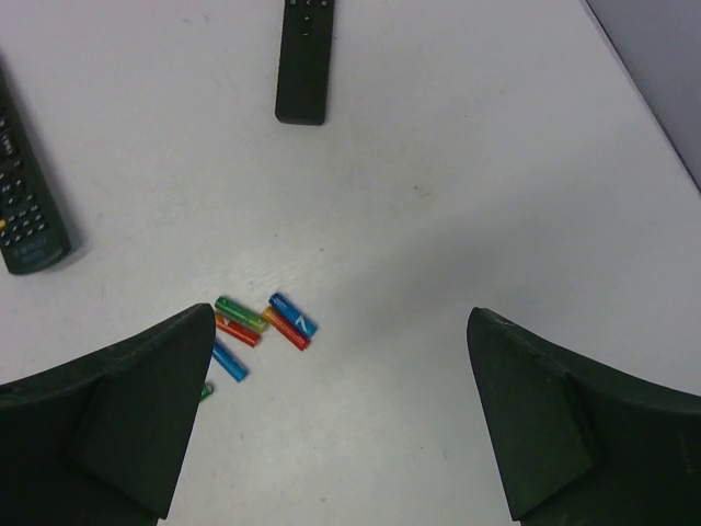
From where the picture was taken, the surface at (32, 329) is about 13.5 in away.
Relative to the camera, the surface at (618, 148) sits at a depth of 13.1 in.
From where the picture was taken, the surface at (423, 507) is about 13.1 in away.
